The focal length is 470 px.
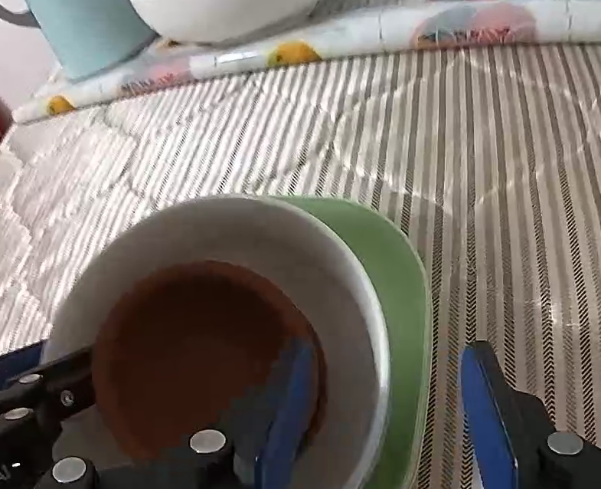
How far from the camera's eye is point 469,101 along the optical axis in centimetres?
25.5

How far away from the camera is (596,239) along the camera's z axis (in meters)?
0.184

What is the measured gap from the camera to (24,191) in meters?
0.373

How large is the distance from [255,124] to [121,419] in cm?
21.7

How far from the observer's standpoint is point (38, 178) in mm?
374

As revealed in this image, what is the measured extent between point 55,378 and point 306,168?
7.05 inches

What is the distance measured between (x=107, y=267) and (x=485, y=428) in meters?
0.142

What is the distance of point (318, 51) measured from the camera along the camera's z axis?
1.001ft

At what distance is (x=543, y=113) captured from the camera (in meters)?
0.233

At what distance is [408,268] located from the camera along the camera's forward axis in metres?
0.163

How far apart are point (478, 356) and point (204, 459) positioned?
64 mm

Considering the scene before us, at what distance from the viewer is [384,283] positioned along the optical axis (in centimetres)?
16.2

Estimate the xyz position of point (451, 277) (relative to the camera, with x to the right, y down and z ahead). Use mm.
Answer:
(66, 15, 201)

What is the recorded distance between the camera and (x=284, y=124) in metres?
0.294

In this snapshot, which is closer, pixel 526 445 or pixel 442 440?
pixel 526 445

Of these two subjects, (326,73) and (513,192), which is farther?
(326,73)

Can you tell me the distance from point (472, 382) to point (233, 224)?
0.097 m

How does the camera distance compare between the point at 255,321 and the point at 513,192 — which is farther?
the point at 513,192

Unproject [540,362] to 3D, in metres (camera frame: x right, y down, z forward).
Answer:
(0.094, 0.048, 0.167)

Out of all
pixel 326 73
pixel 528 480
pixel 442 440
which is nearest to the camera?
pixel 528 480

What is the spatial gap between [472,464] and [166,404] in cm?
11.3

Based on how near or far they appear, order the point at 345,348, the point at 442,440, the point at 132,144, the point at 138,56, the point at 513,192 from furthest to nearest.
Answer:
1. the point at 138,56
2. the point at 132,144
3. the point at 513,192
4. the point at 442,440
5. the point at 345,348

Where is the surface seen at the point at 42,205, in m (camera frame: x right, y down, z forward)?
(-0.215, -0.030, 0.348)
